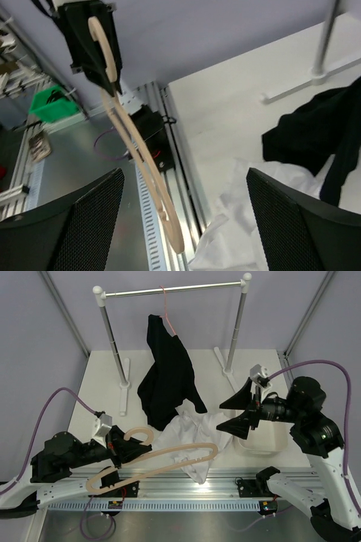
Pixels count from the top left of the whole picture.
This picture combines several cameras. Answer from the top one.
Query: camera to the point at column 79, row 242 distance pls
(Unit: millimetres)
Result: 88 mm.
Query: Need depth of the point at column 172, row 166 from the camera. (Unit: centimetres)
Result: 65.7 cm or so.
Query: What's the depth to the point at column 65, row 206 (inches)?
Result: Depth: 3.4 in.
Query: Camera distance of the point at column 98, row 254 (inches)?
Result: It's roughly 4.1 in from the lens.
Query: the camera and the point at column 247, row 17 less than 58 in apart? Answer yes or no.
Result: yes
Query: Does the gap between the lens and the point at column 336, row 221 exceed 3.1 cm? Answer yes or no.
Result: yes
